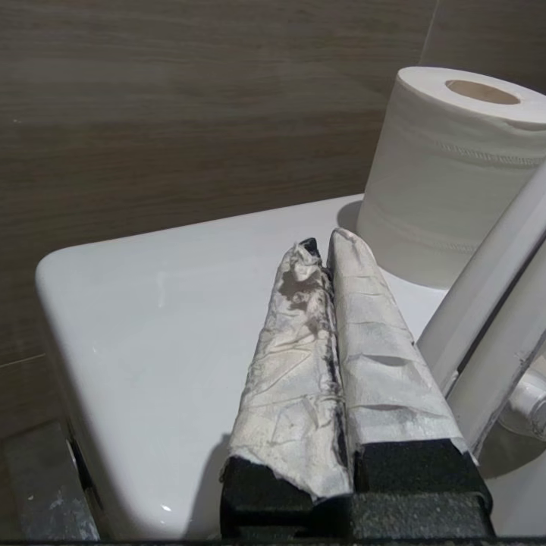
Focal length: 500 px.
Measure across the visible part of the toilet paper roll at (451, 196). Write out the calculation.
Actual span ~ 13.5 cm
Edge pixels: (424, 285), (490, 77)
Span in pixels = sqrt((490 - 424)**2 + (285 - 77)**2) = 218 px
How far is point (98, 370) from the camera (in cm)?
20.7
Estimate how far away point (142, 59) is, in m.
0.336
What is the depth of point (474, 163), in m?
0.258
